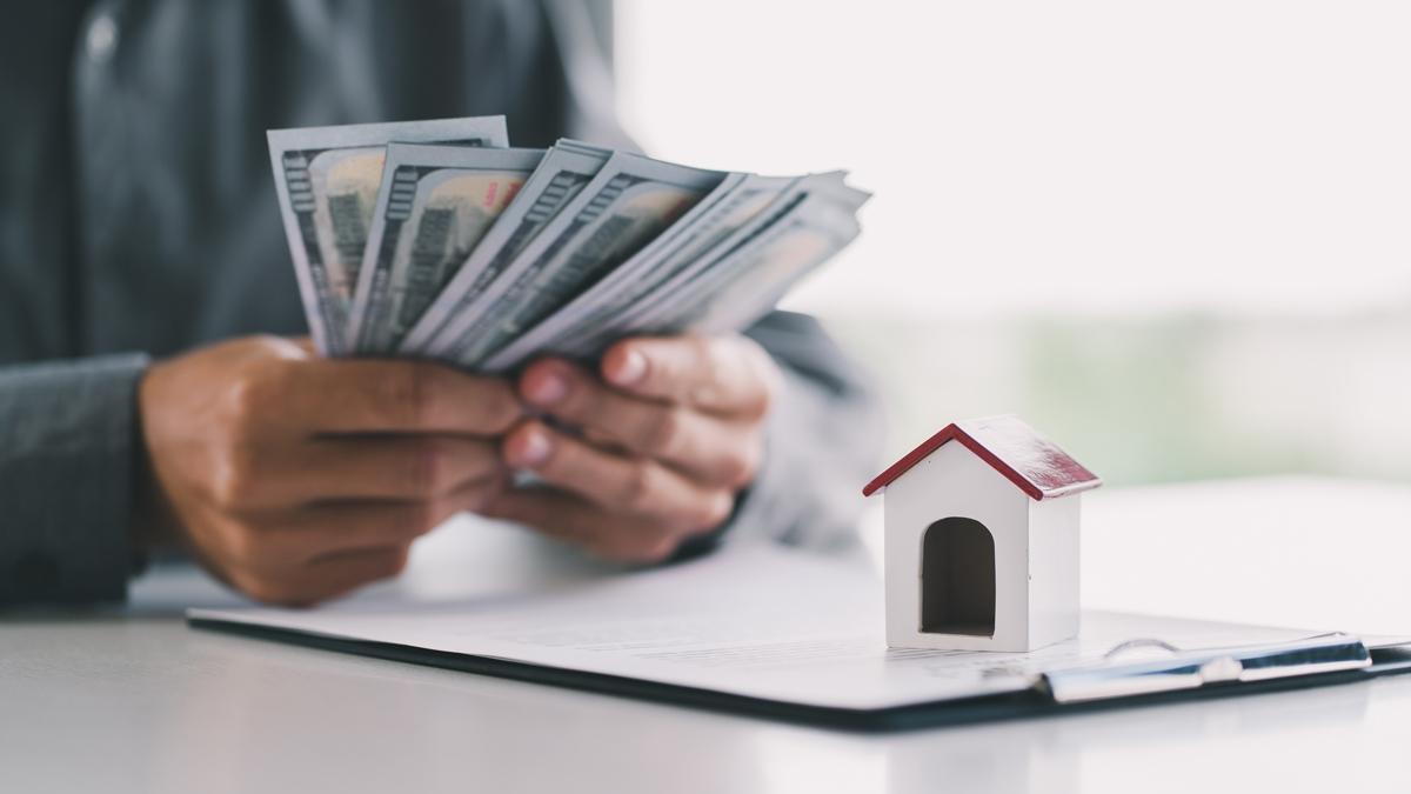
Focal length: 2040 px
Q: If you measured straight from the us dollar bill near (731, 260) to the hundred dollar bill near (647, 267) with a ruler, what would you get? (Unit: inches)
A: about 1.1 inches
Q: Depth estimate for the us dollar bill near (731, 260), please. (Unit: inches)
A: about 22.8 inches
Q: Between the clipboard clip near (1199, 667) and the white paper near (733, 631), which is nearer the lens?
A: the clipboard clip
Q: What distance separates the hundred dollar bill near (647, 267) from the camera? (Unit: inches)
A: about 22.2 inches
